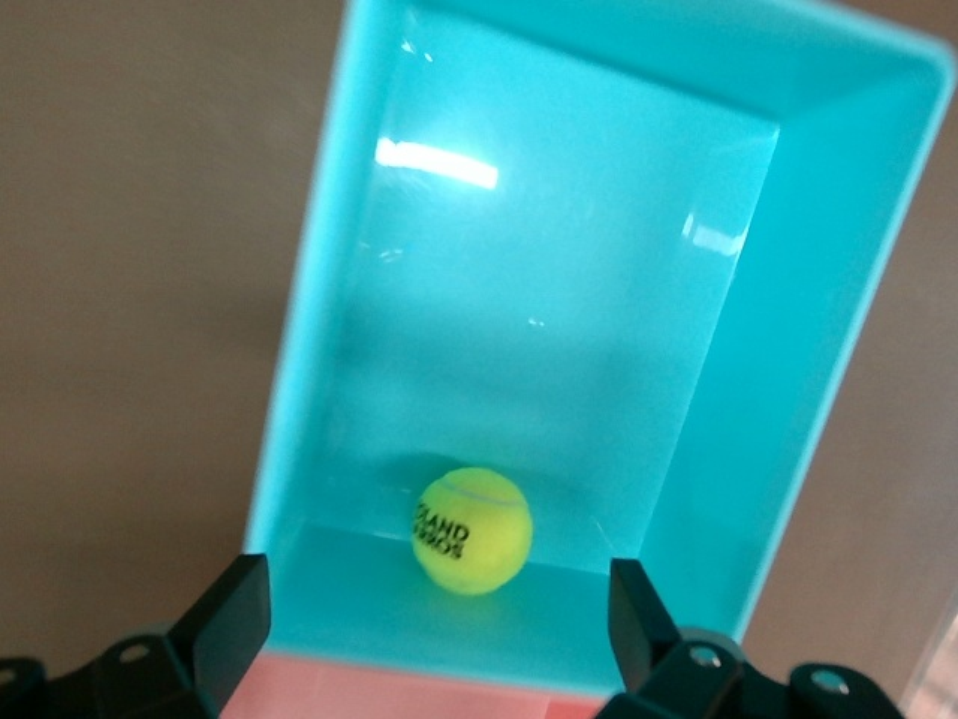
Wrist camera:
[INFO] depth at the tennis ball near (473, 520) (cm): 31.0
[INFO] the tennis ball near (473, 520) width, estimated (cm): 6.6
